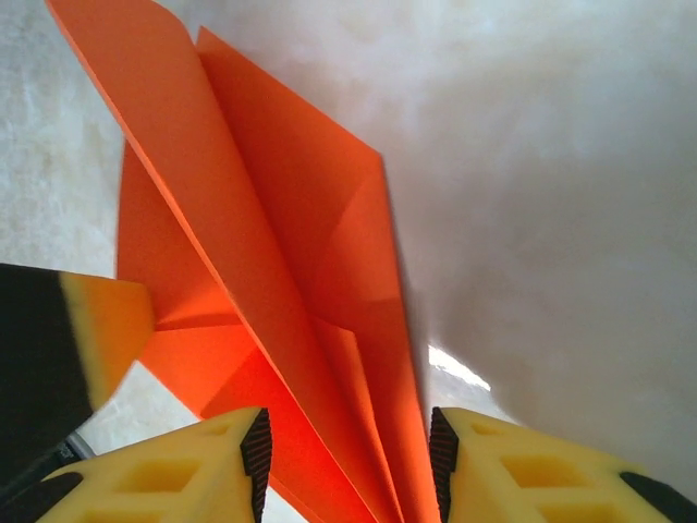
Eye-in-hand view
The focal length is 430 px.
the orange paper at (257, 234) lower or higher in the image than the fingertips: higher
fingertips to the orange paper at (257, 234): 6.1 cm
